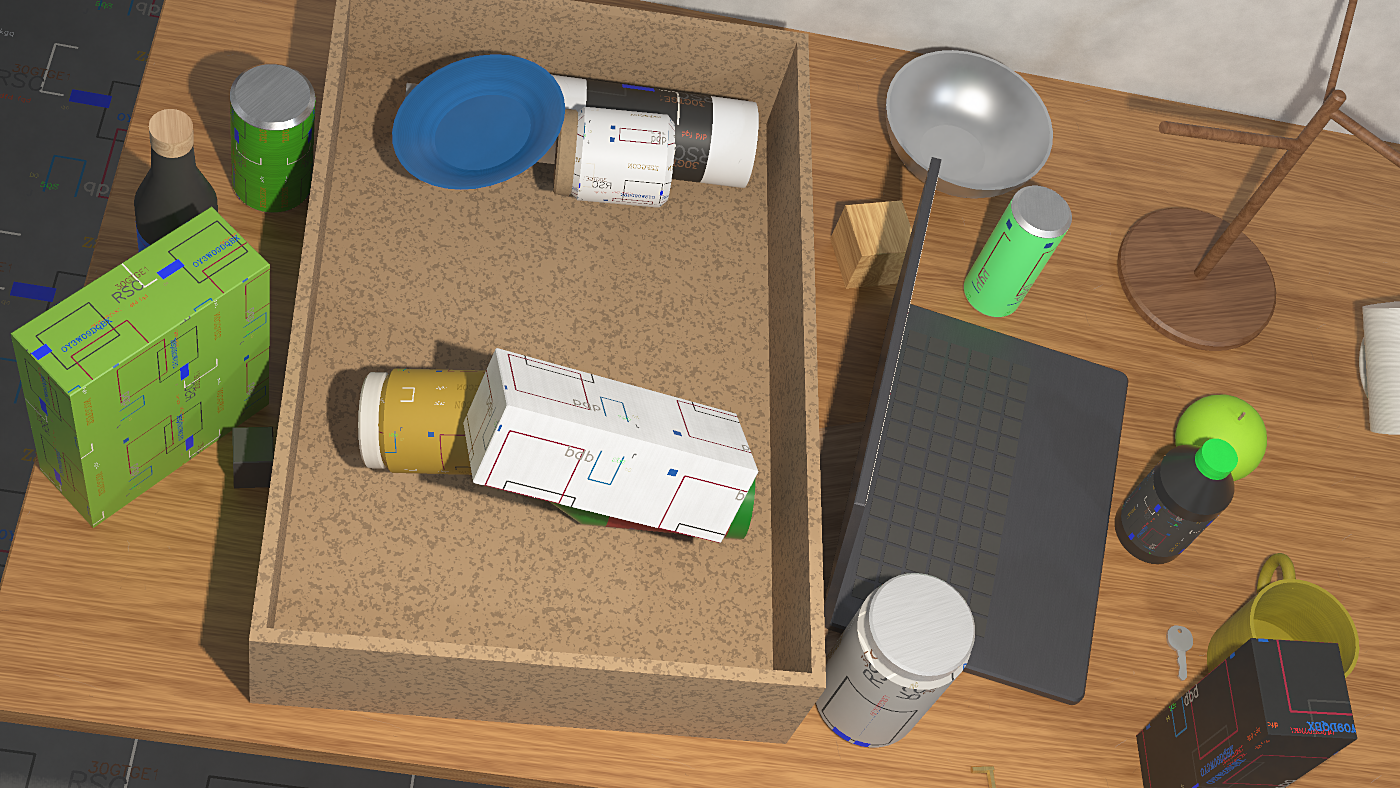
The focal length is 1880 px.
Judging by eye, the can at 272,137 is one hundred forty-eight centimetres from the camera.
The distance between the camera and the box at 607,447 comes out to one hundred thirty-one centimetres.
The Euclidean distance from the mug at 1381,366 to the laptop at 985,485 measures thirty-four centimetres.
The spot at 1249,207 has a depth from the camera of one hundred sixty-three centimetres.
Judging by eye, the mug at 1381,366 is one hundred fifty-six centimetres from the camera.
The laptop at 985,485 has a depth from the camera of one hundred fifty-seven centimetres.
